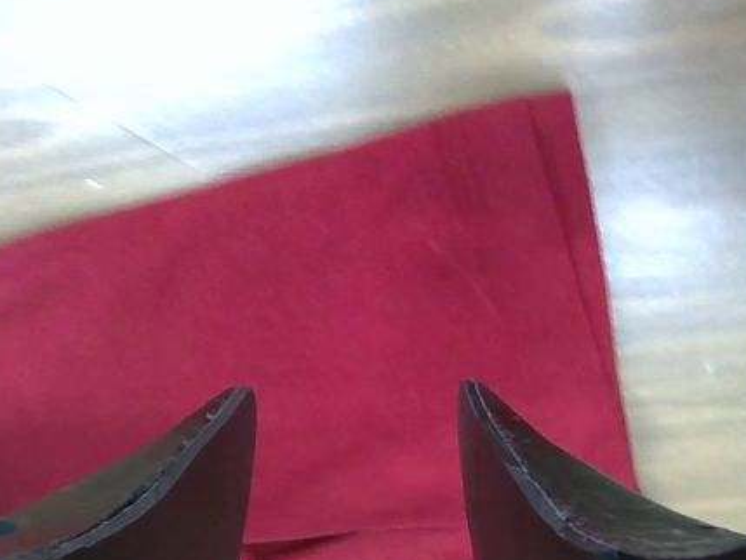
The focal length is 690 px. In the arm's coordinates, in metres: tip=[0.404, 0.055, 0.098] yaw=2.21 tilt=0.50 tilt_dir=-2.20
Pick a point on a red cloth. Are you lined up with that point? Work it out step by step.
Red cloth: pixel (373, 275)
Spot straight below the gripper: (397, 291)
Gap right in the image ≈ -0.006 m
Gap up in the image ≈ 0.005 m
Image right, in the arm's axes = (cos(yaw), sin(yaw)) = (cos(2.21), sin(2.21)) = (-0.597, 0.803)
Image up, in the arm's axes = (-sin(yaw), cos(yaw)) = (-0.803, -0.597)
Move = gap right × image right + gap up × image up = -0.006 × (-0.597, 0.803) + 0.005 × (-0.803, -0.597) = (0.000, -0.008) m
Target = tip + move = (0.404, 0.055) + (0.000, -0.008) = (0.404, 0.047) m
Length of the move = √(0.000² + (-0.008)²) = 0.008 m
Lined up (within 0.02 m)? 0.008 < 0.02, so yes
